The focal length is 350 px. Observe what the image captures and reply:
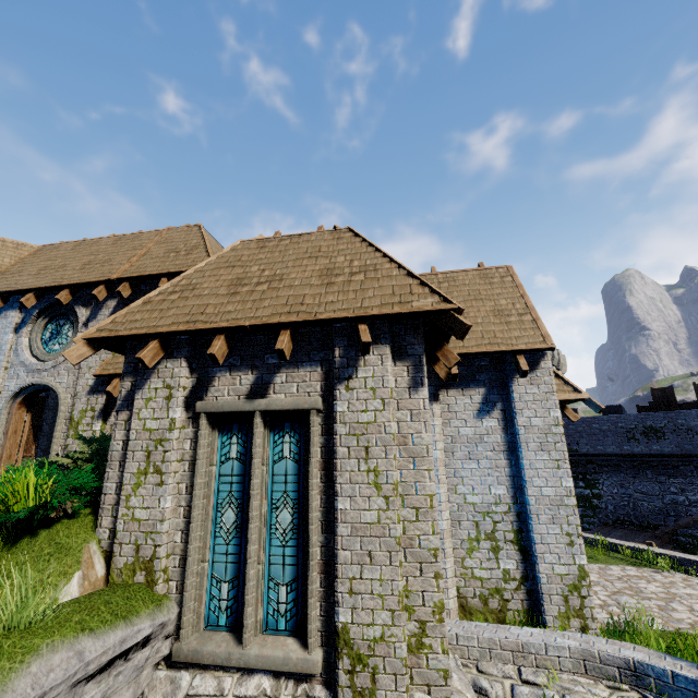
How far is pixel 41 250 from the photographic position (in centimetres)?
1412

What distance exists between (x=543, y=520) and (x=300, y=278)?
23.8ft

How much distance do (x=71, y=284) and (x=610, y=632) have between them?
647 inches

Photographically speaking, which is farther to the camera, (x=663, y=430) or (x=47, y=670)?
(x=663, y=430)

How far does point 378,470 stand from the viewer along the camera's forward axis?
545 cm

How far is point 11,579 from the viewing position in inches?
219

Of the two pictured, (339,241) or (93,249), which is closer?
(339,241)

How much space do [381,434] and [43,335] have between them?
12348 millimetres

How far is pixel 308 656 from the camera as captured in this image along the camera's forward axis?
16.5 ft

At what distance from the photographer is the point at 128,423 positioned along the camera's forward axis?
261 inches

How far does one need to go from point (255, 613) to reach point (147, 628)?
1500 millimetres

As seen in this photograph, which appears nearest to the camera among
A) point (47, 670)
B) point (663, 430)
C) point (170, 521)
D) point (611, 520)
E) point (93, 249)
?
point (47, 670)

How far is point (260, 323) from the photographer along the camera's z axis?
6.10 meters

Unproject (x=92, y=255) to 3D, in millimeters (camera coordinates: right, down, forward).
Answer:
(-9349, -3394, 12703)

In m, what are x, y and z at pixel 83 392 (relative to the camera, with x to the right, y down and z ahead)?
(-7.85, 1.27, 10.31)

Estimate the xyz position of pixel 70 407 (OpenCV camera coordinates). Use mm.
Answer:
(-8278, 1733, 10367)

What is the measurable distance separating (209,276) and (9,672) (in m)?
6.62

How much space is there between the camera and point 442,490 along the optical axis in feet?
25.9

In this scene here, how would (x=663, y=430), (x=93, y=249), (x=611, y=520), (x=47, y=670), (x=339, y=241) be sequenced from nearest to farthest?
(x=47, y=670), (x=339, y=241), (x=93, y=249), (x=663, y=430), (x=611, y=520)

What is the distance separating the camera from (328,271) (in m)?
7.21

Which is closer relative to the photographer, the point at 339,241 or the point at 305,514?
the point at 305,514

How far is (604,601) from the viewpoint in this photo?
28.2 feet

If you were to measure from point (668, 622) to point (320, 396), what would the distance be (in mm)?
9133
